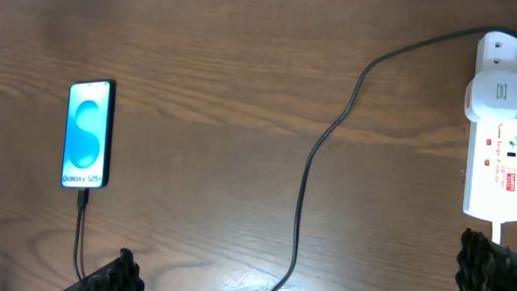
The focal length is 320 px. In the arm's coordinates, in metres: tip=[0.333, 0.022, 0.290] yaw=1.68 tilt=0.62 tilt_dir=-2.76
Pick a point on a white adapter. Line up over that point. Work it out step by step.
White adapter: at (507, 122)
Where the gripper would land: (337, 227)
Gap right in the image ~ 0.181 m
Gap up in the image ~ 0.112 m
Image right, in the arm's axes = (cos(yaw), sin(yaw)) = (cos(1.68), sin(1.68)) = (-0.109, 0.994)
Image up, in the arm's axes = (-sin(yaw), cos(yaw)) = (-0.994, -0.109)
Move = gap right * image right + gap up * image up = 0.181 * (-0.109, 0.994) + 0.112 * (-0.994, -0.109) = (-0.131, 0.168) m
Target = tip + move = (0.333, 0.022) + (-0.131, 0.168) = (0.202, 0.190) m
Distance to move = sqrt((-0.131)**2 + 0.168**2) = 0.213 m
Lined up before the move (within 0.02 m)? 0.213 >= 0.02, so no
